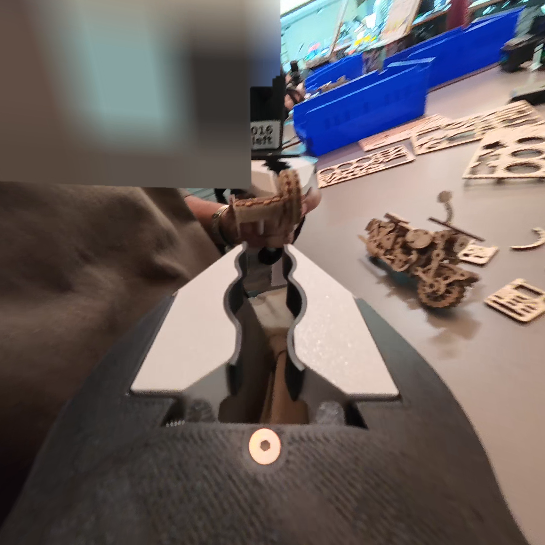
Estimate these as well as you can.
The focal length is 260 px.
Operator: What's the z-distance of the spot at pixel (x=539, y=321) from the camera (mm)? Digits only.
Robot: 187
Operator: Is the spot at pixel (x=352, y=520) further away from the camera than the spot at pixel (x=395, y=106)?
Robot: Nope.
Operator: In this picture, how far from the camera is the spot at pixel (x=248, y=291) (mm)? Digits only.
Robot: 421
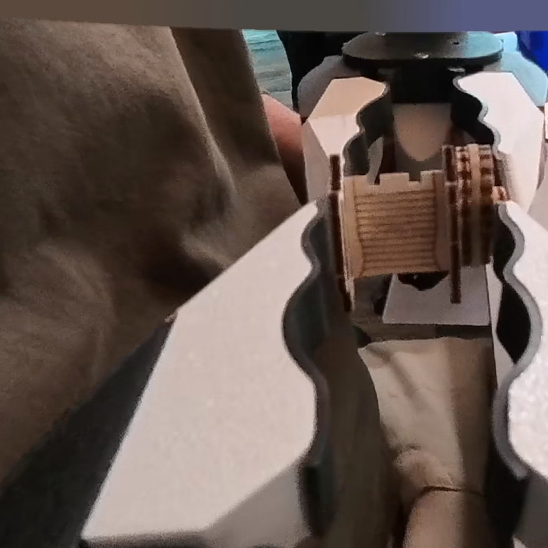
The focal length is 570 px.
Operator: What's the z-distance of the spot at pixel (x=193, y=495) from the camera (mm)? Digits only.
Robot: 72
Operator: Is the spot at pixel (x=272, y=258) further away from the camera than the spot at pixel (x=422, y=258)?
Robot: Nope.
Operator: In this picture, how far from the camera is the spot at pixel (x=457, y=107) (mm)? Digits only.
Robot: 208
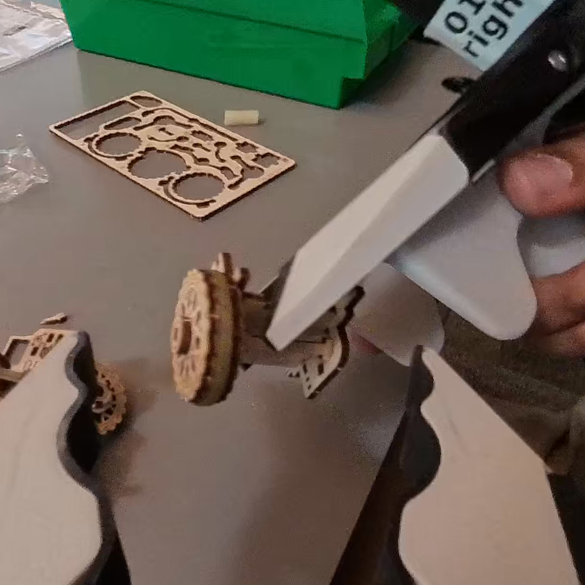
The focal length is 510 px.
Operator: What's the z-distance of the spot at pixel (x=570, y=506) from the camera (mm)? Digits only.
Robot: 79
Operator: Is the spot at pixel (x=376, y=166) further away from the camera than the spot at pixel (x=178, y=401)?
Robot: Yep.
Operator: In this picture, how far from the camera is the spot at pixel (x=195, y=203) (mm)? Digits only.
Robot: 329
